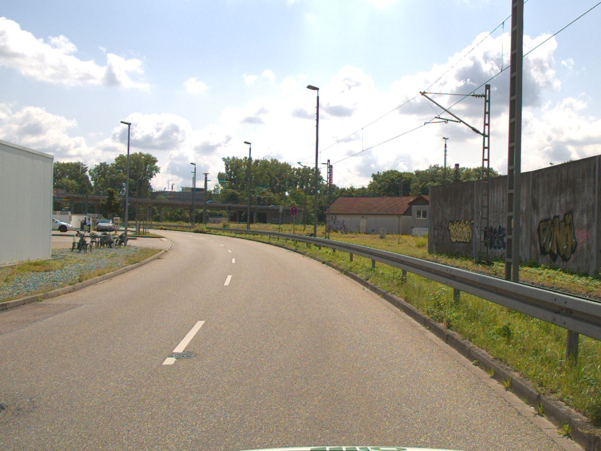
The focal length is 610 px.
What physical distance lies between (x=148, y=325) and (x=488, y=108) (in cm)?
2146

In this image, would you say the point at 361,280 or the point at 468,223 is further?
the point at 468,223

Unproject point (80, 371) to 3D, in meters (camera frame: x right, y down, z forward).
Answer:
(-2.31, 1.46, 6.48)

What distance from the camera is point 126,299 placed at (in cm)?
1270

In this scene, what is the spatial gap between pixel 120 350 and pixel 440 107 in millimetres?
21811

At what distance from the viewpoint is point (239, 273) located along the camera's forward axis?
1931cm

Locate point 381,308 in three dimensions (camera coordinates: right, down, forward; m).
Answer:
(1.50, 1.45, 11.12)

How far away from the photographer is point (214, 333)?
28.3 ft

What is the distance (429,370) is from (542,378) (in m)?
1.36

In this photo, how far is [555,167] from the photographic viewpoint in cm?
2389

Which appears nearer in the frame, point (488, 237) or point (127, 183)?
point (488, 237)

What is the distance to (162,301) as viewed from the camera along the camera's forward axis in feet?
40.4

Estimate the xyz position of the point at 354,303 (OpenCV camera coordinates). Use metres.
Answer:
(1.05, 1.45, 11.74)

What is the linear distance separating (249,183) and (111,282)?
53228 millimetres

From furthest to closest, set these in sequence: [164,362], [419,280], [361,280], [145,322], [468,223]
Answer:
[468,223], [361,280], [419,280], [145,322], [164,362]

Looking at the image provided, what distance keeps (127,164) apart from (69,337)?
30.9 meters

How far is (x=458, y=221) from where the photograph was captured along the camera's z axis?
34.2 meters

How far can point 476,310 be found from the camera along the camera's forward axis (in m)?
8.62

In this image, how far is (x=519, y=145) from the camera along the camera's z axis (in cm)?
1059

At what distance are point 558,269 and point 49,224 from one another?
58.8ft

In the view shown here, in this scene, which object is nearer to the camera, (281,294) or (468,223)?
(281,294)

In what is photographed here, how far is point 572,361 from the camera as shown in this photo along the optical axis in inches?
216

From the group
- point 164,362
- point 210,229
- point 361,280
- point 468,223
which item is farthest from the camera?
point 210,229
